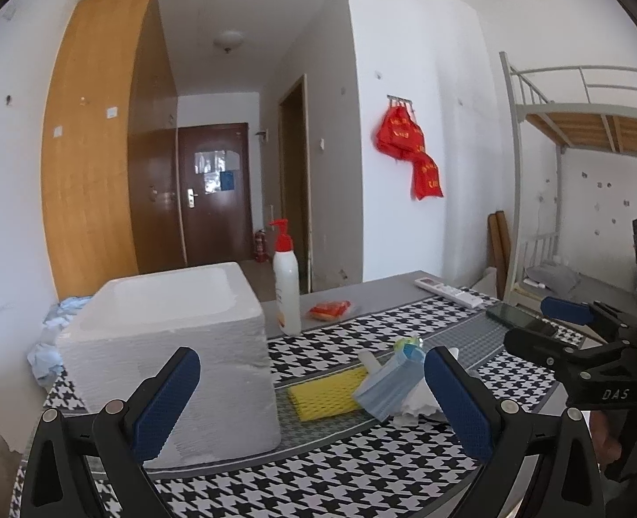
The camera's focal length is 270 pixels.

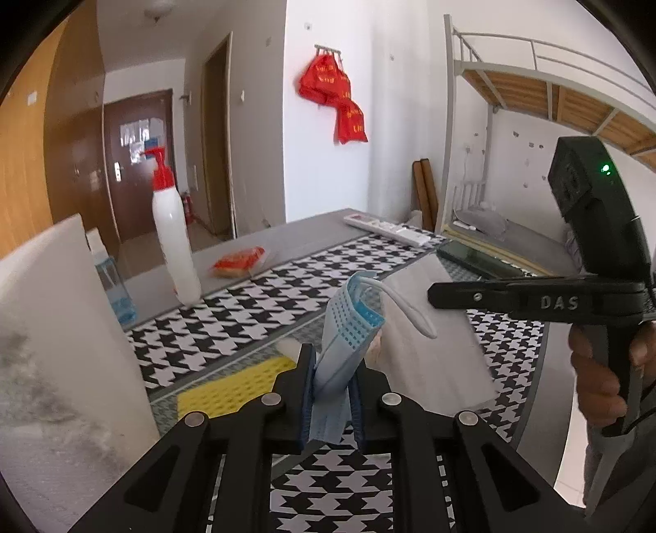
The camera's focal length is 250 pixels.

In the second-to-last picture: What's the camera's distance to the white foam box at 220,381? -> 185 millimetres.
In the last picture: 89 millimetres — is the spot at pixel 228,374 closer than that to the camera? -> No.
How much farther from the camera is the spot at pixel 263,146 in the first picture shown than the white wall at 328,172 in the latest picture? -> 1984 millimetres.
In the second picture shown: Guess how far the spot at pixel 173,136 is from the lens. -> 2521 millimetres.
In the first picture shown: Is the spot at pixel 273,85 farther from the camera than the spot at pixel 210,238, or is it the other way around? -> The spot at pixel 210,238.
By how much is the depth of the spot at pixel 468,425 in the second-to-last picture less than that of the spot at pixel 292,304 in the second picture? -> 228 millimetres.
